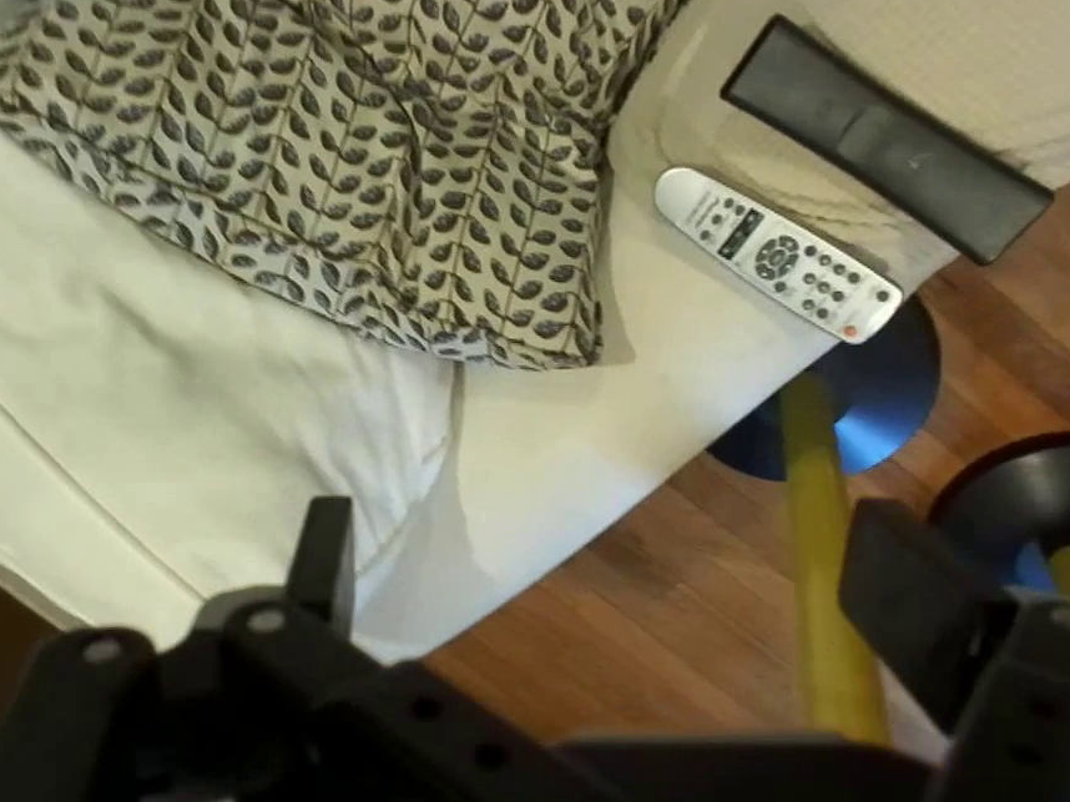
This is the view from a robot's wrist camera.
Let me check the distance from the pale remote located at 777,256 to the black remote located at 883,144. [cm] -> About 8.4 cm.
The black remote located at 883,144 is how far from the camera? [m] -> Approximately 0.525 m.
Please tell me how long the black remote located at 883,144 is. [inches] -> I'd put the black remote located at 883,144 at 7.4 in.
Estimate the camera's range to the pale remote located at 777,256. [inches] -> It's roughly 22.4 in from the lens.
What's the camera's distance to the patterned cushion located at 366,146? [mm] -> Maybe 641 mm.
